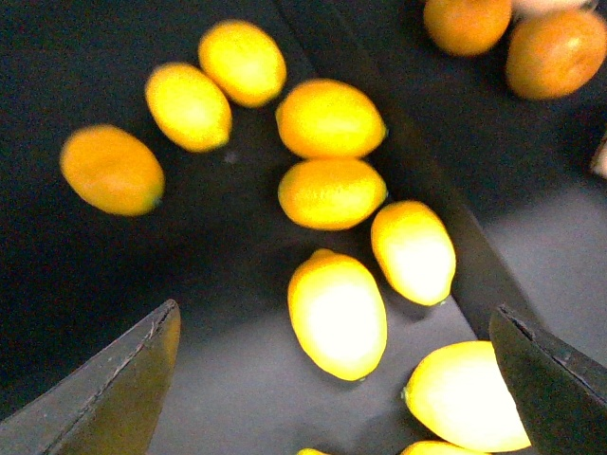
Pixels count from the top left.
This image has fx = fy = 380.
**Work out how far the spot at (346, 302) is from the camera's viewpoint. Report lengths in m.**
0.246

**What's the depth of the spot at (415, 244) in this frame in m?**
0.270

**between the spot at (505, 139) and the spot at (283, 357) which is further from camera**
spot at (505, 139)

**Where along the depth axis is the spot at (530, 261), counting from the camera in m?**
0.303

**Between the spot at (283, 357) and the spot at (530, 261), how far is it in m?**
0.212

